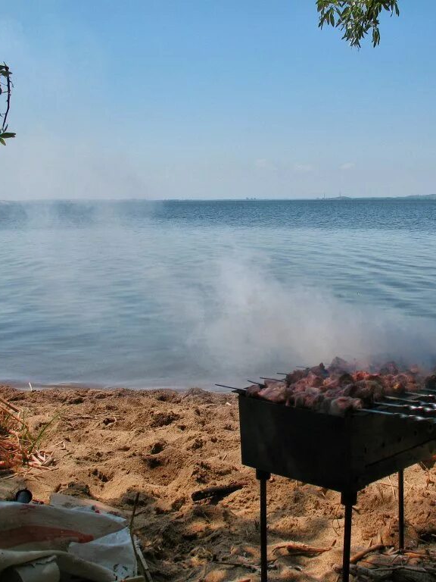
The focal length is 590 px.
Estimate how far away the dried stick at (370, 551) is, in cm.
410.9
